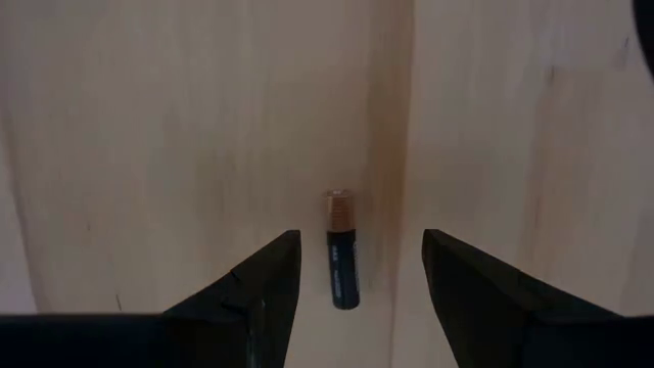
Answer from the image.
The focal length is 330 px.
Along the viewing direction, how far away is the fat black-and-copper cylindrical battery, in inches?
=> roughly 4.6 inches
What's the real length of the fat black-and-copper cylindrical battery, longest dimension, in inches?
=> roughly 1.8 inches
